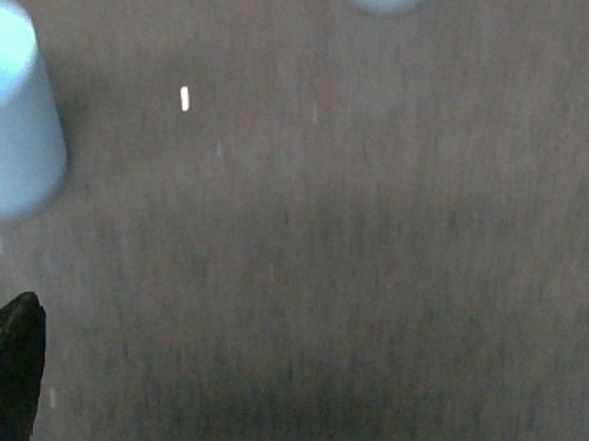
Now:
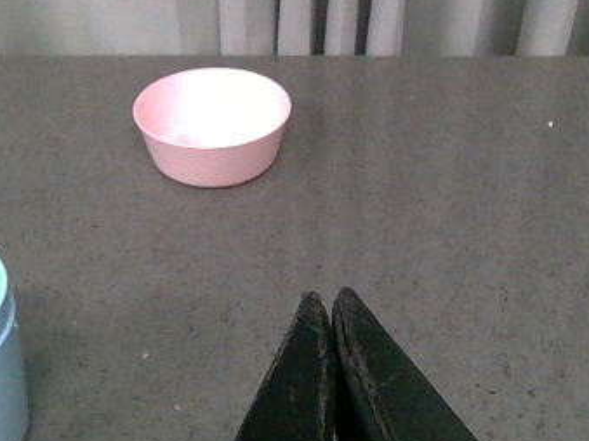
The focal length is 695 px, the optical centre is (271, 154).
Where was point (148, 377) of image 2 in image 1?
[188, 118]
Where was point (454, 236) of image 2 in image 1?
out of view
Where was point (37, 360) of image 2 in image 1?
[75, 103]
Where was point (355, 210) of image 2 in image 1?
out of view
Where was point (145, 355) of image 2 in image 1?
[184, 96]
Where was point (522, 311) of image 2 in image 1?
[586, 48]
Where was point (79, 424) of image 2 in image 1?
[121, 162]
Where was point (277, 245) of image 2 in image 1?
out of view
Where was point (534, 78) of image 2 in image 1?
out of view
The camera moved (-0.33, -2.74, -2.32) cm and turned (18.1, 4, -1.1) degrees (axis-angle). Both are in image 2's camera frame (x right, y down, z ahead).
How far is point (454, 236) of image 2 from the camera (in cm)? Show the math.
Match in image 1: out of view, so can't triangulate
Depth by eye ≈ 47.5 cm
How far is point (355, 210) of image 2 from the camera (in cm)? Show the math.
Match in image 1: out of view, so can't triangulate
Depth by eye ≈ 50.0 cm
